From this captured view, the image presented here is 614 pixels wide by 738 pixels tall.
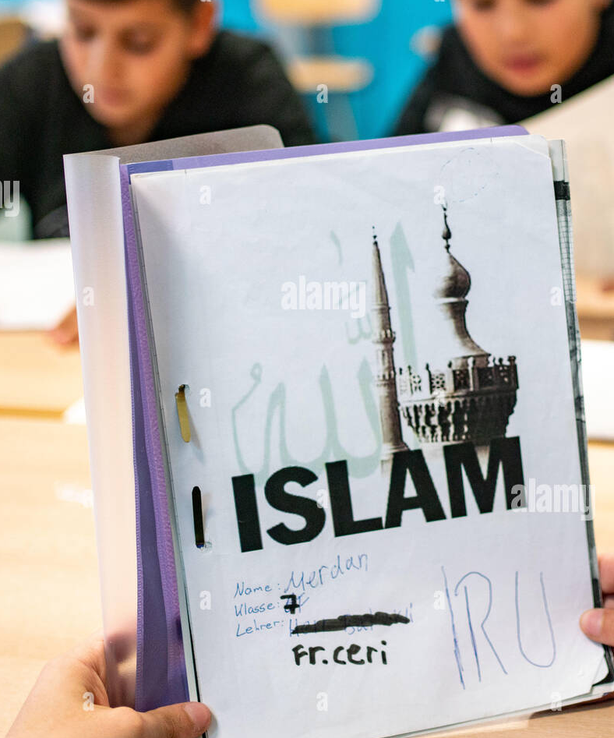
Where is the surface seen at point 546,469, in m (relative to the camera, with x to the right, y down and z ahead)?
(0.15, 0.06, 0.66)

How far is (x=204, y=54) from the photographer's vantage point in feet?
6.41

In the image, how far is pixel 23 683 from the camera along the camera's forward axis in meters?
0.71

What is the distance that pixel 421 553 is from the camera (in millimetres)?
647

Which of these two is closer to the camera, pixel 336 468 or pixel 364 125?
pixel 336 468

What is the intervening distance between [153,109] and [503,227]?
4.45 ft

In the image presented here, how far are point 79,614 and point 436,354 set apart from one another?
34 centimetres

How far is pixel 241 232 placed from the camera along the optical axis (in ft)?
2.02

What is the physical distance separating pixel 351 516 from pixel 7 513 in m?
0.43

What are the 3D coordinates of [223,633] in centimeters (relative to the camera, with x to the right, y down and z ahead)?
(-5, 15, 62)

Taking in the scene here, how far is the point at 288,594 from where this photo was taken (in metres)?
0.63

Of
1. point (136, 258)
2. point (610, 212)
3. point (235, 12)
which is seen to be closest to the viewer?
point (136, 258)

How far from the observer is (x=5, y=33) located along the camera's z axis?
3.53m

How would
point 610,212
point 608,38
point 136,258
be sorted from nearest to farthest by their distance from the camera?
point 136,258 → point 610,212 → point 608,38

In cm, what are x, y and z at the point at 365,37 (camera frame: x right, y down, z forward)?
(29, -166, 525)

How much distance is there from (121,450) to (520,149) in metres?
0.30

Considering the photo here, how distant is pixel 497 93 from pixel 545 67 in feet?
0.65

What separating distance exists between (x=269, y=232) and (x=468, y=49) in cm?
160

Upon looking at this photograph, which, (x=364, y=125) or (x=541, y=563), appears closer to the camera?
(x=541, y=563)

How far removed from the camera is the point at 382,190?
0.63 metres

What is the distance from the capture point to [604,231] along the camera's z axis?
4.93 ft

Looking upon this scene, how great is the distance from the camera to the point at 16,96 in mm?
1920

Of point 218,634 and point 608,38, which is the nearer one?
point 218,634
